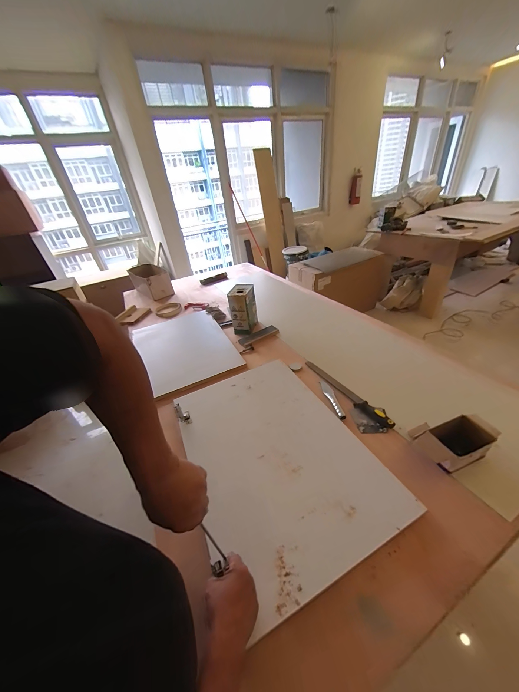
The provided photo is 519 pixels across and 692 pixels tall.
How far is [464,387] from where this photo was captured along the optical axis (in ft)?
4.056

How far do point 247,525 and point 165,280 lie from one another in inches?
68.67

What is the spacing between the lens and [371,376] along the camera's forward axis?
4.357 feet

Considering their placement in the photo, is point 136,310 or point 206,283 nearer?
point 136,310

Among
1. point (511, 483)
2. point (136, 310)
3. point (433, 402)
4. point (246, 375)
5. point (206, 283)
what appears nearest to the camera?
point (511, 483)

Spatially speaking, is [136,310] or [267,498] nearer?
[267,498]

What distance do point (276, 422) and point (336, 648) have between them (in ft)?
1.547

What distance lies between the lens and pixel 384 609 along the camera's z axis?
0.449 metres

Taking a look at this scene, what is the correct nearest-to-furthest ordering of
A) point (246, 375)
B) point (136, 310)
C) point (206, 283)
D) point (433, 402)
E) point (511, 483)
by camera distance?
point (511, 483)
point (246, 375)
point (433, 402)
point (136, 310)
point (206, 283)

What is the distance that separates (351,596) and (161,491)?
0.440 metres

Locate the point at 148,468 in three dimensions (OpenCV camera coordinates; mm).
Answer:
(-165, 182, 356)

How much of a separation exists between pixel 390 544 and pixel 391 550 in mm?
13

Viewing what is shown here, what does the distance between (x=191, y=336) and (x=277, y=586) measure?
1.141 metres

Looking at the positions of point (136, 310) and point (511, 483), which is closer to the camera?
point (511, 483)

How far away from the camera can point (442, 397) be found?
1240 millimetres

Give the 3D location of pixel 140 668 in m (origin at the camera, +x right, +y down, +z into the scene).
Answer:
(-0.128, 0.347, 0.260)

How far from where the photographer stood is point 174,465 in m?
0.377

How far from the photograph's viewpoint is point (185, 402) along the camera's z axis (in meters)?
0.915

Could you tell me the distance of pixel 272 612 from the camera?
17.67 inches

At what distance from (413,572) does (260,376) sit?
0.683 metres

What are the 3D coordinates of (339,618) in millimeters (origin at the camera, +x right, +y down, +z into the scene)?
(150, 510, 452)

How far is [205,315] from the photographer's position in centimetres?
155.6

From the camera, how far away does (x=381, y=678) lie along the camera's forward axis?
39.4 cm
